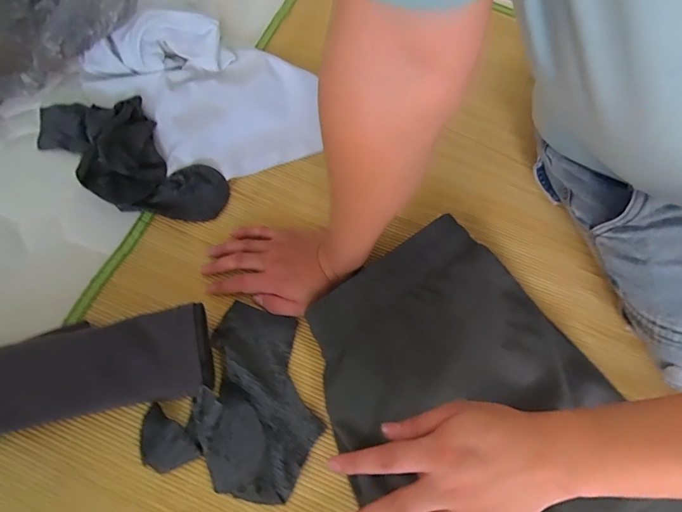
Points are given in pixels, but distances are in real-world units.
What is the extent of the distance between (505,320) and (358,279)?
156 millimetres

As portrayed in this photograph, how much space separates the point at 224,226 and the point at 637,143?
0.41 m

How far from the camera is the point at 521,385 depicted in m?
0.39

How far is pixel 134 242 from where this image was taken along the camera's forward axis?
47.4 centimetres

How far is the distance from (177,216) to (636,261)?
0.49 m

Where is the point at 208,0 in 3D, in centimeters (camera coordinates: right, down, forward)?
(-20.3, -39.0, 61.5)

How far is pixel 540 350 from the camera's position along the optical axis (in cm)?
40.1

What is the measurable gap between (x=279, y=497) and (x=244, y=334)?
15.5cm

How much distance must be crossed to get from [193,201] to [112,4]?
9.38 inches

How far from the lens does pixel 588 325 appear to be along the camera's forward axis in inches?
17.92

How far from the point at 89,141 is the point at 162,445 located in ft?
1.18

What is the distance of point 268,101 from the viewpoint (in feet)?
1.72

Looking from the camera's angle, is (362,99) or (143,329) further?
(143,329)

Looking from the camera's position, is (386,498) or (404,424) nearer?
(386,498)

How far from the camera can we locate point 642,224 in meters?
0.38

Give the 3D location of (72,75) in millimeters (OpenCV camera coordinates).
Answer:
(-382, -257, 572)

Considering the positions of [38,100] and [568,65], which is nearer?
[568,65]

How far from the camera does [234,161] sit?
503 millimetres

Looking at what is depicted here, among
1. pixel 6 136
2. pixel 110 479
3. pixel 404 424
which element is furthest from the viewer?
pixel 6 136

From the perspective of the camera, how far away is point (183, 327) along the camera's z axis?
39.1 centimetres

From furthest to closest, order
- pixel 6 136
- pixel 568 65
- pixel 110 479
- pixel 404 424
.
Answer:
pixel 6 136, pixel 110 479, pixel 404 424, pixel 568 65

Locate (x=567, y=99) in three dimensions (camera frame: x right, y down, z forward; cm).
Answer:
(17.7, -12.2, 31.4)

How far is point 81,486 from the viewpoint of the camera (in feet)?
1.22
